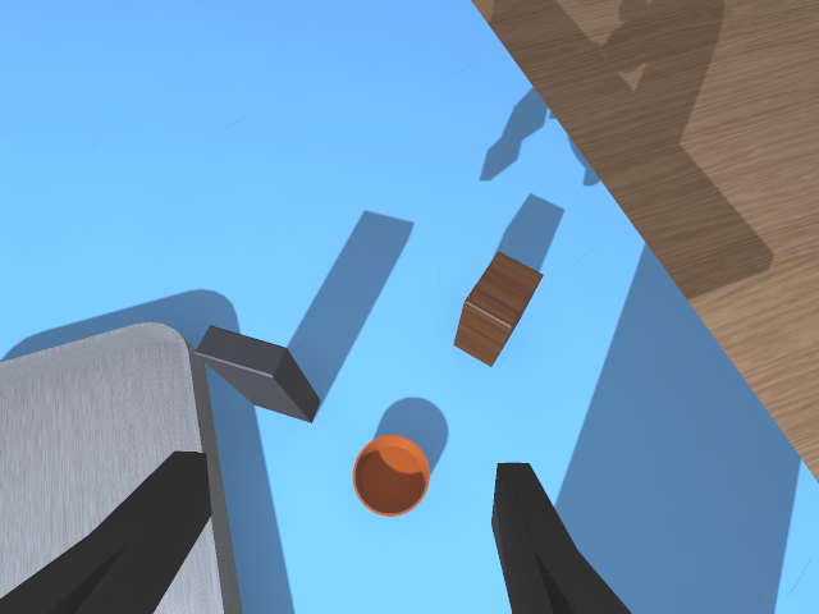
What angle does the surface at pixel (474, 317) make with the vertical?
0°.
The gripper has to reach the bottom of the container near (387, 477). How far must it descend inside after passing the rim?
1.5 centimeters.
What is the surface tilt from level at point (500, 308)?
0°.
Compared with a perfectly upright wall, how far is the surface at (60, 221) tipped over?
90°.
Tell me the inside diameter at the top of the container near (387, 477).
3.6 centimeters.
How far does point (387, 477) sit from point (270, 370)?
9.7 centimeters.
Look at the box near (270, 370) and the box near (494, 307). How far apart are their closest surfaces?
8.4 centimeters.
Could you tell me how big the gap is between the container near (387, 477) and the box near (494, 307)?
6.3 centimeters.
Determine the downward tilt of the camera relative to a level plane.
63°.
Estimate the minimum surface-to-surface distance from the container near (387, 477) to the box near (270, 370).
3.4 centimeters.
